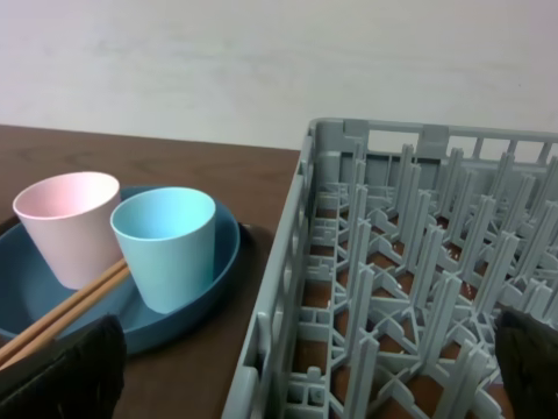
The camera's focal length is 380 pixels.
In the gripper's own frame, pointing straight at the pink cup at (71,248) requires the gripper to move down.
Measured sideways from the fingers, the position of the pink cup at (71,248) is 18 cm to the left.
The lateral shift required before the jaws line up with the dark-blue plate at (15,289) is 23 cm to the left.
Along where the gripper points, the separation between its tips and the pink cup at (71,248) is 18 cm.
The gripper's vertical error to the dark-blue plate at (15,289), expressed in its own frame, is 12 cm down.
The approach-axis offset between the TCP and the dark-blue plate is 18 cm.
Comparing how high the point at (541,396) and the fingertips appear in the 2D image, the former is lower.
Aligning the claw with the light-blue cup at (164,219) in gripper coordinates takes 12 cm to the left and 7 cm down.
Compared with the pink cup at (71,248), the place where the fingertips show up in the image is lower.
